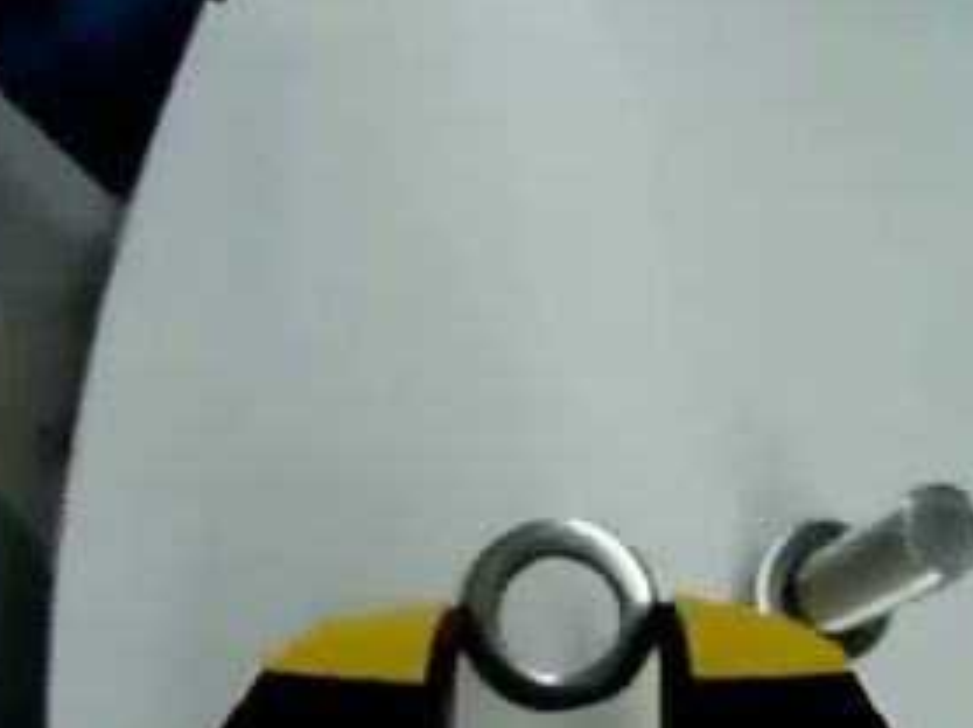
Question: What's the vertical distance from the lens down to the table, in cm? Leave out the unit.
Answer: 17.9

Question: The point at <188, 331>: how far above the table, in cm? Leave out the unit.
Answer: 0.0

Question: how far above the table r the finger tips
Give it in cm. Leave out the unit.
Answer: 4.1

